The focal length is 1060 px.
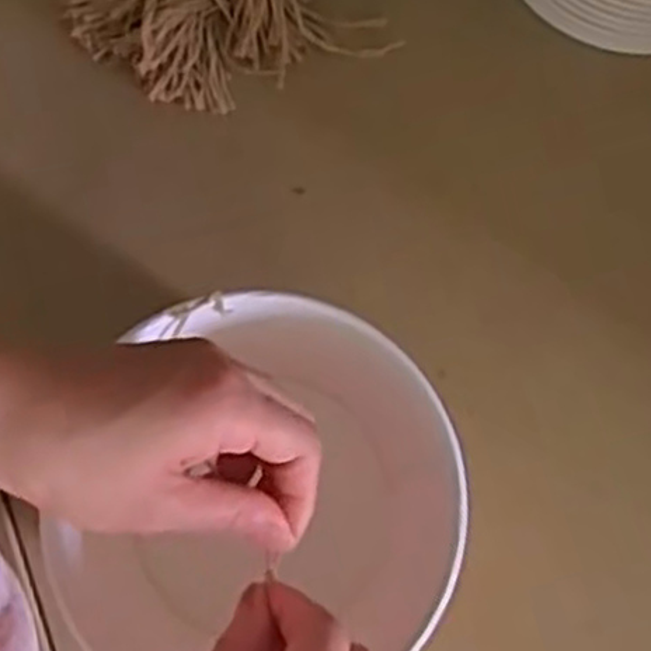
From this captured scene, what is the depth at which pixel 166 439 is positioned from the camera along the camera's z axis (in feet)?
1.13

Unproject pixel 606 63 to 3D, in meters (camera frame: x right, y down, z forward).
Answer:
(0.159, -0.149, 0.596)

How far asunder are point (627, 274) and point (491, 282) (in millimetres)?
75

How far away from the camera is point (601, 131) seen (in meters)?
0.59

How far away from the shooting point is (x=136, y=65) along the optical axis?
57.9 cm

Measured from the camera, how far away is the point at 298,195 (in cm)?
58.0

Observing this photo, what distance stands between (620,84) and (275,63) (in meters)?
0.20

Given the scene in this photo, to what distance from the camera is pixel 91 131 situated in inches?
22.96

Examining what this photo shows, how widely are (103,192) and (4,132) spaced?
2.65 inches

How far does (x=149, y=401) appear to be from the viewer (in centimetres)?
34.0

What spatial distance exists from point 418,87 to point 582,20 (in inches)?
3.82

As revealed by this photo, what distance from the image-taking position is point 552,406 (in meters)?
0.57

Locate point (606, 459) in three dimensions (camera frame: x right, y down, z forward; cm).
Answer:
(14.5, 6.8, 56.4)

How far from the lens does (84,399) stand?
0.34 meters

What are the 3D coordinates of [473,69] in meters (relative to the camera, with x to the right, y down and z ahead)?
(0.084, -0.145, 0.592)

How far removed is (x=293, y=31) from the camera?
1.934ft

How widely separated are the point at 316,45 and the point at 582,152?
0.16 metres

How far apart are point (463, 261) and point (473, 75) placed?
10.7cm
